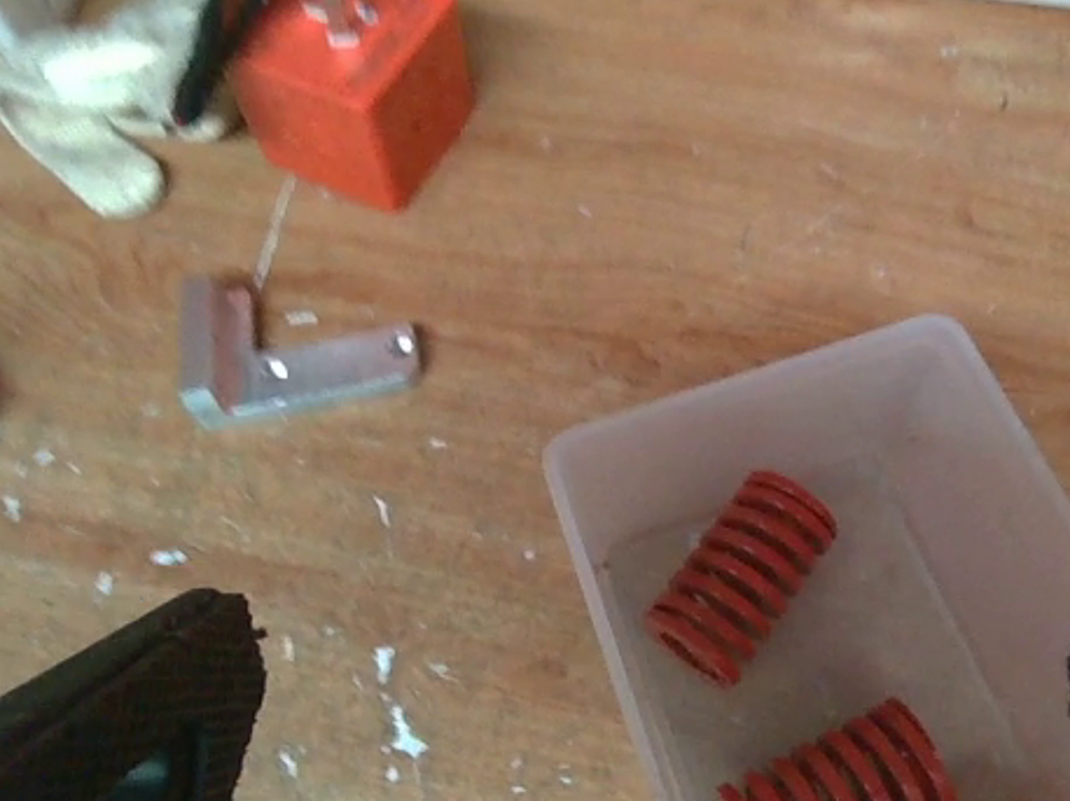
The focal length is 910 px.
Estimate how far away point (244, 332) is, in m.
0.293
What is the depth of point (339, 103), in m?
0.281
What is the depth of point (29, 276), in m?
0.313
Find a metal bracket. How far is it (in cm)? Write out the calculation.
Position in the image: (234, 381)
Endpoints: (181, 352), (419, 352)
Size in pixels = 419 - 181 = 238 px
True size ≈ 7.1 cm
Distance from the camera = focal length × true size / size in pixels = 910 × 7.1 / 238 = 27.1 cm
